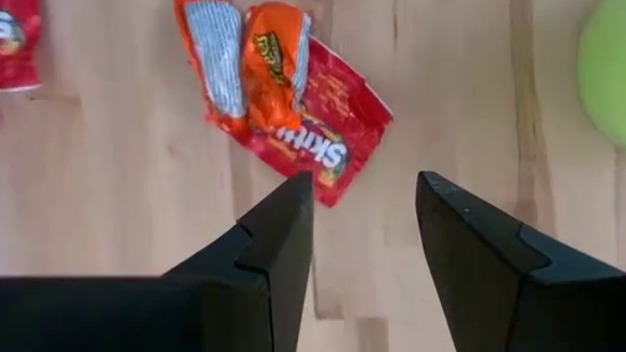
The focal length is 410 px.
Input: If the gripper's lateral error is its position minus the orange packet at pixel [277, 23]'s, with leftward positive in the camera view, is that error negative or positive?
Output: negative
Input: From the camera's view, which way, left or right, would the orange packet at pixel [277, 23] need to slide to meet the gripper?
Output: right
